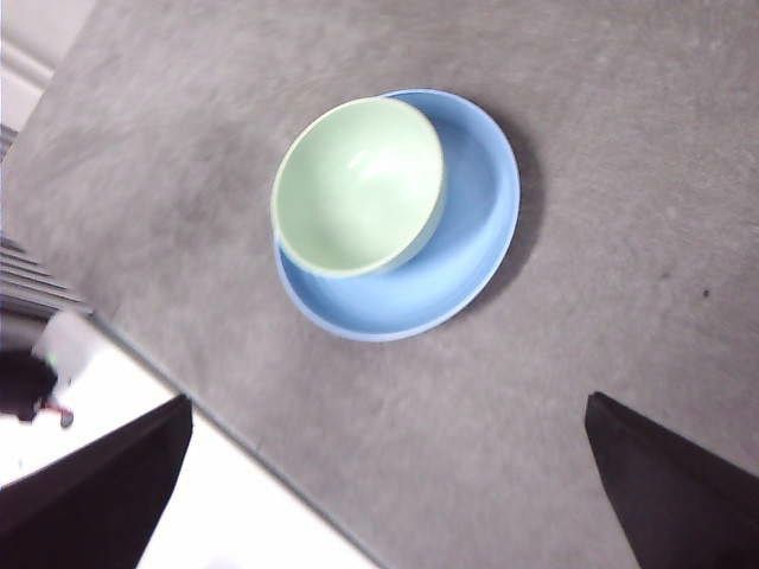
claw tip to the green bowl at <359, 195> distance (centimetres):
32
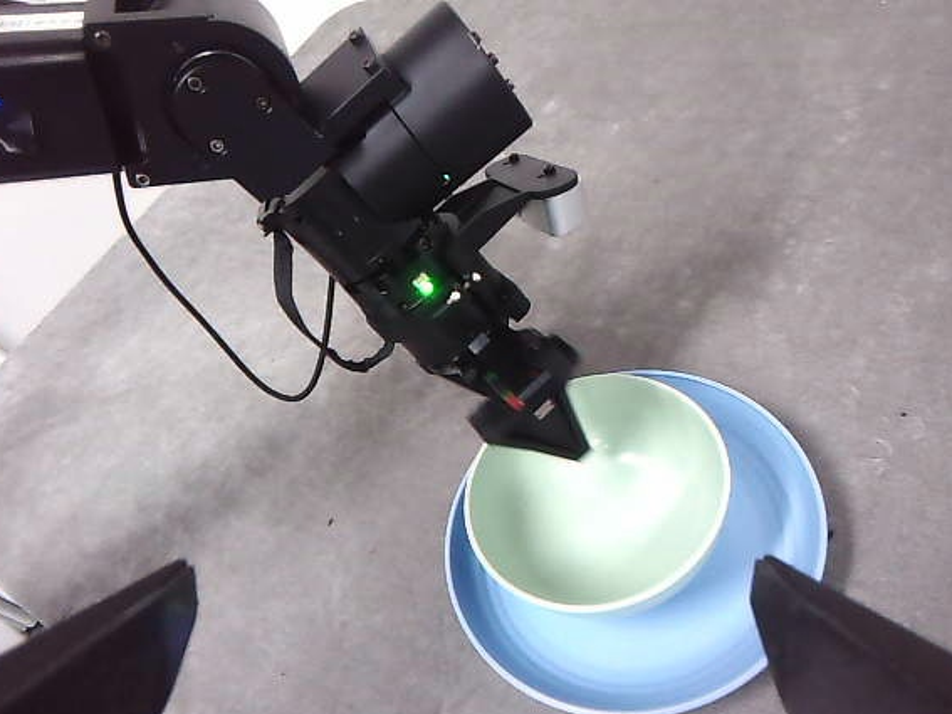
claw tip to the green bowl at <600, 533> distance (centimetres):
30
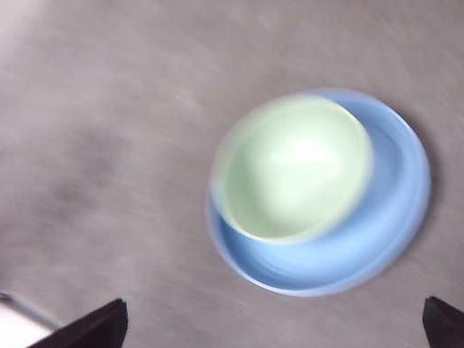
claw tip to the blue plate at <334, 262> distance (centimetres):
24
